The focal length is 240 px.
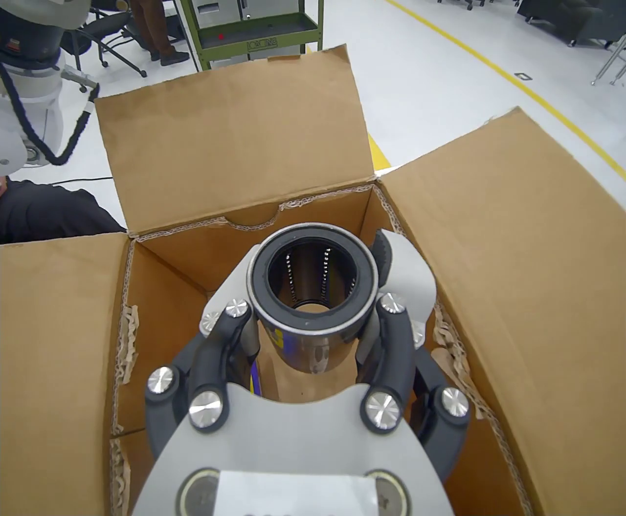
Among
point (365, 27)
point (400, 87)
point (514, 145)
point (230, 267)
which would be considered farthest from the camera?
point (365, 27)

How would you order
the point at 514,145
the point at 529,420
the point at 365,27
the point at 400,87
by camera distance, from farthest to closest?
the point at 365,27 > the point at 400,87 > the point at 514,145 > the point at 529,420

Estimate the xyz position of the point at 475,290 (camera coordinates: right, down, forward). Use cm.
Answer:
(11.6, 2.7, 14.7)

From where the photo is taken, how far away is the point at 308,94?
0.20 m

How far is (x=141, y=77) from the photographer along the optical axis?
1.89 metres

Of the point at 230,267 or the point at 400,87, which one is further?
the point at 400,87

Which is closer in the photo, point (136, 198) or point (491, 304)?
point (491, 304)

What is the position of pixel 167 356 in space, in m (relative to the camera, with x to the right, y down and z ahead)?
(-0.119, 0.096, 0.207)

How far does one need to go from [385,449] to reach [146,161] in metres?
0.24

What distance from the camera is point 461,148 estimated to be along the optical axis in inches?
7.11

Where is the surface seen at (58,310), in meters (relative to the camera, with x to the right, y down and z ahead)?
(-0.180, 0.046, 0.167)

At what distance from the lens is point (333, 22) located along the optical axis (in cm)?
241.1

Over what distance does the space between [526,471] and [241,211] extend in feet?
0.84

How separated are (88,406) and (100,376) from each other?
0.02m

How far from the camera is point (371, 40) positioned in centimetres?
211.0

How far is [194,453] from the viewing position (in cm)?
6.0

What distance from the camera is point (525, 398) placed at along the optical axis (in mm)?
117

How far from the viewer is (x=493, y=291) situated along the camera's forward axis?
14.2cm

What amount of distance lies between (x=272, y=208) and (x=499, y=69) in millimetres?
2759

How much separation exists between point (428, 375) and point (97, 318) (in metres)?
0.21

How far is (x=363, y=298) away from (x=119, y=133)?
9.38 inches

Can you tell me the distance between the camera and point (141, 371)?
0.17m

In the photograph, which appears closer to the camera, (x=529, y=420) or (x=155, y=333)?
(x=529, y=420)
